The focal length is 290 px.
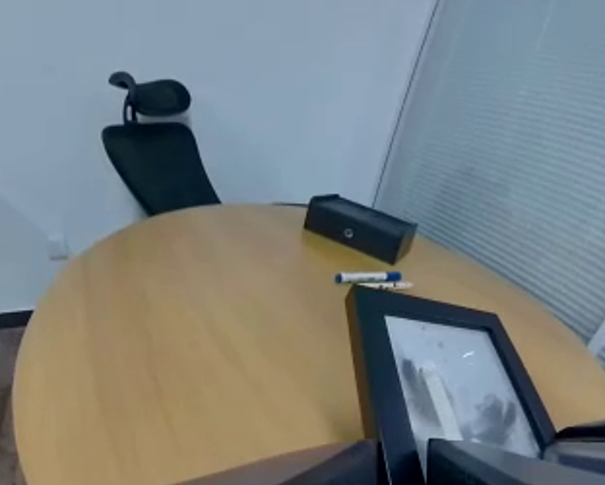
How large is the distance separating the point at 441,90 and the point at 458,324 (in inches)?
53.00

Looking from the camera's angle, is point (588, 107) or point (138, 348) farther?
point (588, 107)

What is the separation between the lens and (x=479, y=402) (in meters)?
0.117

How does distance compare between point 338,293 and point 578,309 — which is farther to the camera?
point 578,309

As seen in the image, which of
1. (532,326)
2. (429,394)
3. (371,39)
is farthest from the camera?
(371,39)

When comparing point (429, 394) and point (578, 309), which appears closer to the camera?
point (429, 394)

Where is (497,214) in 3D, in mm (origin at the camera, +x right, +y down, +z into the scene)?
(669, -126, 888)

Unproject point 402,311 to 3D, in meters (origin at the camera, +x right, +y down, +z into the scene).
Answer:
(0.053, 0.037, 0.149)

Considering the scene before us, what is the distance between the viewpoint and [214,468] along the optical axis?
0.659 feet

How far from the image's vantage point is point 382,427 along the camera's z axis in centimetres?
10.5

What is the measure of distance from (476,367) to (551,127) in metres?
1.008

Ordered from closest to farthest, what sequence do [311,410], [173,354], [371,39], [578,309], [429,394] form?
[429,394] < [311,410] < [173,354] < [578,309] < [371,39]

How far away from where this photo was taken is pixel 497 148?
0.901m

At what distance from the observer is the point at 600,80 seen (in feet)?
1.844

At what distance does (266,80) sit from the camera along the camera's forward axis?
4.383 feet

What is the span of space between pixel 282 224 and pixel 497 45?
42.26 inches

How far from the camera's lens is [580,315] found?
0.580 meters

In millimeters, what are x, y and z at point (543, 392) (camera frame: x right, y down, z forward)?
(342, 216, 291)

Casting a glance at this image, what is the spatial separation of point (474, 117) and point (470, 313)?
1.143 metres

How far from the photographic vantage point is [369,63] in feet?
4.417

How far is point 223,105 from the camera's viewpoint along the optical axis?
1347 millimetres

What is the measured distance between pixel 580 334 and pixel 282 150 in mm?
1444

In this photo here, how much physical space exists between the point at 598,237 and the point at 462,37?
103.5 cm
